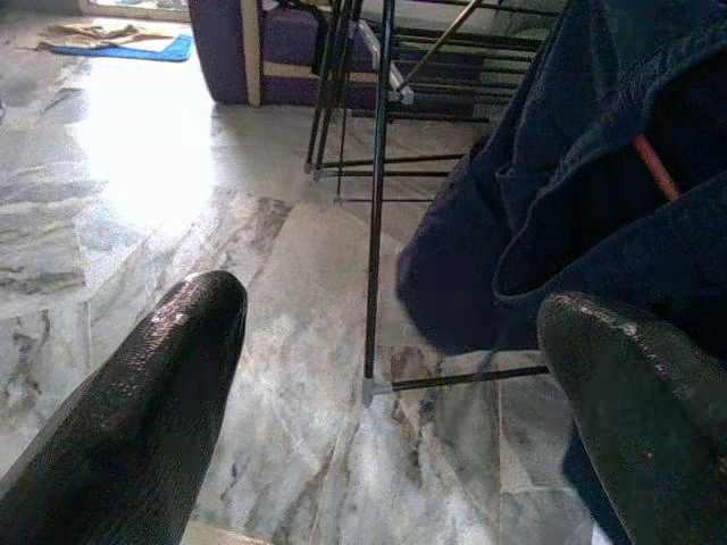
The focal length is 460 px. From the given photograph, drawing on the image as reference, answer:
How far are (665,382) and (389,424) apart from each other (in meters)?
0.834

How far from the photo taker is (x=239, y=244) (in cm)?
115.5

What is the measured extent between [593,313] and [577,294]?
1.0 centimetres

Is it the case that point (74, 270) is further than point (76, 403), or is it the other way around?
point (74, 270)

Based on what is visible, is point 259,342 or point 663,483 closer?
point 663,483

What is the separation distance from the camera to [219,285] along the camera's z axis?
0.090m

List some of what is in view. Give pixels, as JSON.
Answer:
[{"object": "thin orange-red rod", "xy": [656, 168]}]

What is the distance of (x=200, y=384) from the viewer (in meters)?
0.075

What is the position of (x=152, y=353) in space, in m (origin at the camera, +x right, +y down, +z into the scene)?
(-0.031, 0.012, 0.066)

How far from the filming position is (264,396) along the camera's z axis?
0.863 meters

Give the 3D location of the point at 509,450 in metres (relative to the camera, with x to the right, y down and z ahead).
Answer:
(0.261, 0.326, 0.841)

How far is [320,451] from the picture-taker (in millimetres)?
804

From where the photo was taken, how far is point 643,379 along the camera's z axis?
69mm

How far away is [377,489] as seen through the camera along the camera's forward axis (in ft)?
2.521

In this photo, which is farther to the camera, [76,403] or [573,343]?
[573,343]

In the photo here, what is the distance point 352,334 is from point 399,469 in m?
0.298

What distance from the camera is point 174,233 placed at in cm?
115.6

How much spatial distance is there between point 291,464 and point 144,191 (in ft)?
2.871
